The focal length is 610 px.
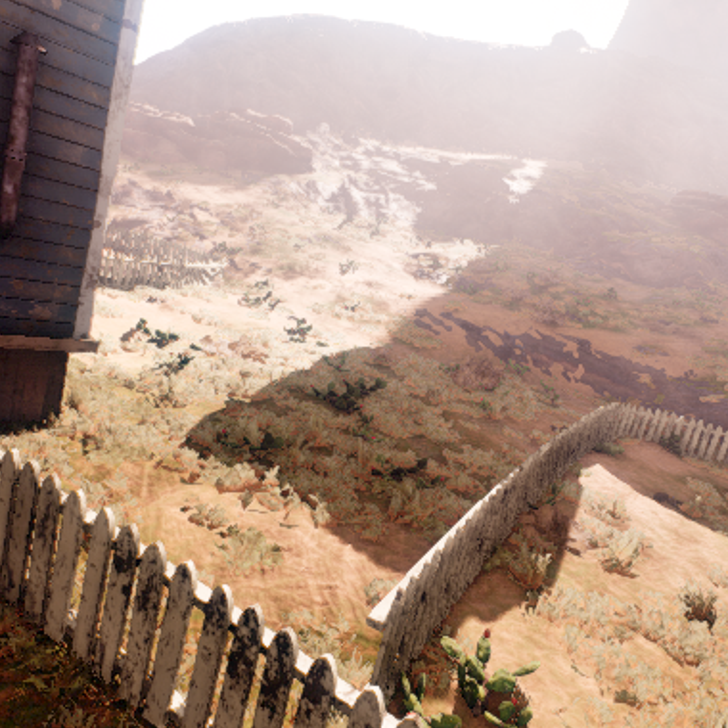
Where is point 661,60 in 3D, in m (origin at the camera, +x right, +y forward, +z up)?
(32.90, 65.12, 33.35)

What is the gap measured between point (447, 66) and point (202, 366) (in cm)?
6238

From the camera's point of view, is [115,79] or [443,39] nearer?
[115,79]

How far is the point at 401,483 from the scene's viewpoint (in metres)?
7.93

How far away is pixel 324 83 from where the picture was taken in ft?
199

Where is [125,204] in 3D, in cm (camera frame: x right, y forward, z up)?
(-1264, 3528, 859)

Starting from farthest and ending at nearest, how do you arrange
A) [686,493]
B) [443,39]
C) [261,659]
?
[443,39]
[686,493]
[261,659]

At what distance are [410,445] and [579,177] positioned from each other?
46.6 meters

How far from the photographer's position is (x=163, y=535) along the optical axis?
589cm

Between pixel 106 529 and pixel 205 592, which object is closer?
pixel 205 592

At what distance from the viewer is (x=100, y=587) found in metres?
3.87

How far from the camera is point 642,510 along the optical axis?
31.2 feet

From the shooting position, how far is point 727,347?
2253cm

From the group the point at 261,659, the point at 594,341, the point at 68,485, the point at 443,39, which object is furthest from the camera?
the point at 443,39

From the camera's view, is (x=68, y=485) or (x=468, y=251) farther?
(x=468, y=251)

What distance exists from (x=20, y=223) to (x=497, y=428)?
30.0ft

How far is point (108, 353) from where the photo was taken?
1244cm

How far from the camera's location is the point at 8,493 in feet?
14.4

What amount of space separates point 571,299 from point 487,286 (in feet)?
14.5

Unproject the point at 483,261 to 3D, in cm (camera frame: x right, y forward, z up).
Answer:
(646, 3214, 541)

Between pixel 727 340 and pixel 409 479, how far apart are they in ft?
69.5

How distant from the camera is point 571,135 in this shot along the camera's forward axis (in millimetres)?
59952

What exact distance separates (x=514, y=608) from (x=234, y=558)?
2660mm
